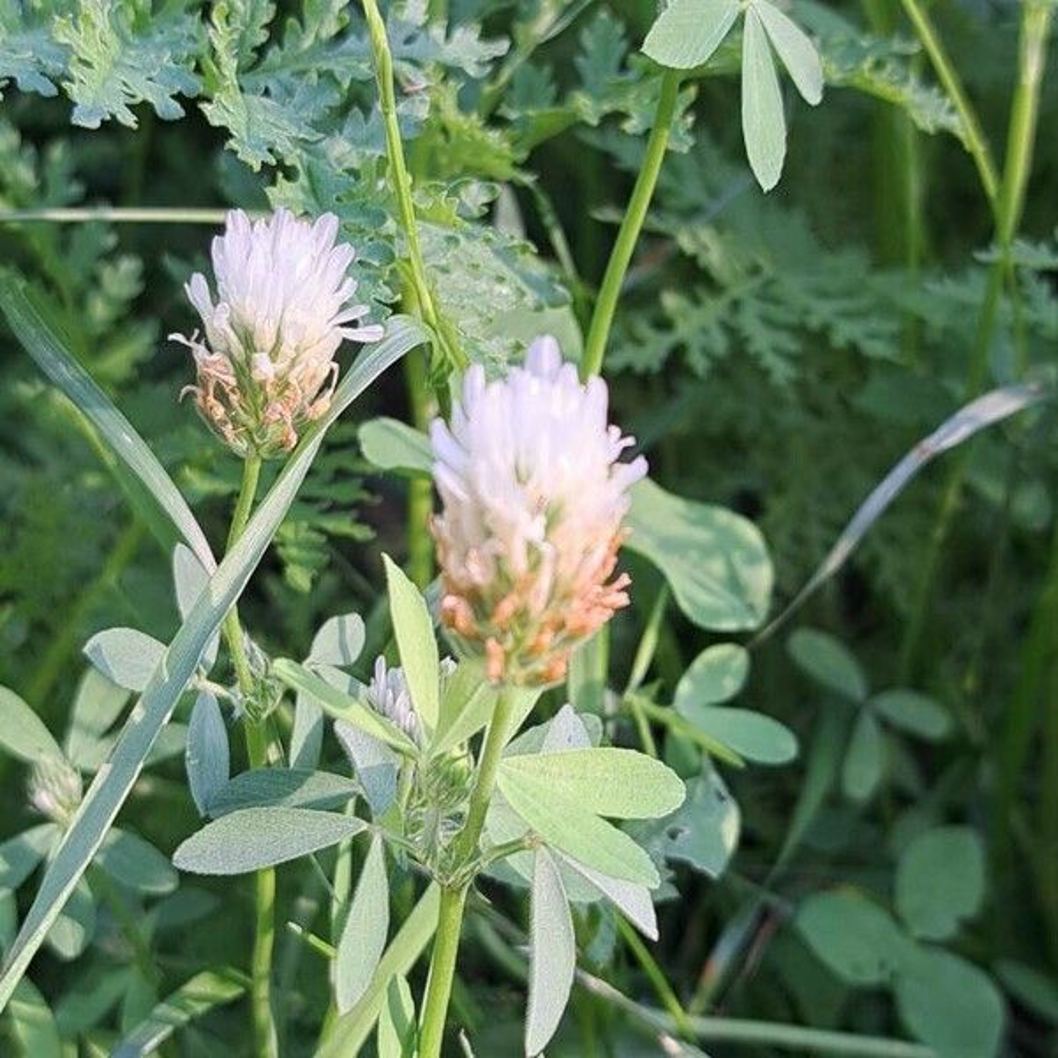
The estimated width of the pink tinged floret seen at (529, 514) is 0.5 in.
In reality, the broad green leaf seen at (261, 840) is 0.2 in wide.
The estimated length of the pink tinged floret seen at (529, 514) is 1.0 in.
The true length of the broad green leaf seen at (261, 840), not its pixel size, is 0.6 in.
